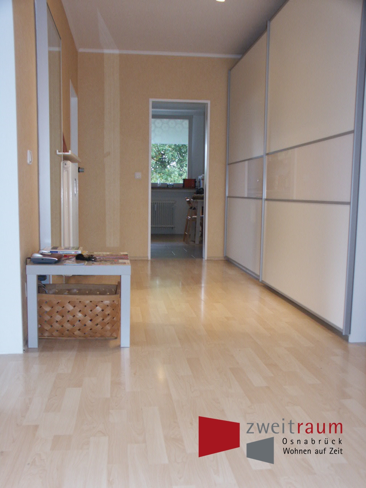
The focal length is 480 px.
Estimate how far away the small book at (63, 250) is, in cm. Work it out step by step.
Opposite edges: (40, 250), (81, 251)
Actual span ≈ 25.6 cm
Span in the image = sqrt((81 - 40)^2 + (251 - 250)^2) = 41 px
Distance from the camera = focal length * actual span / span in the image = 480 * 25.6 / 41 = 299.7 cm
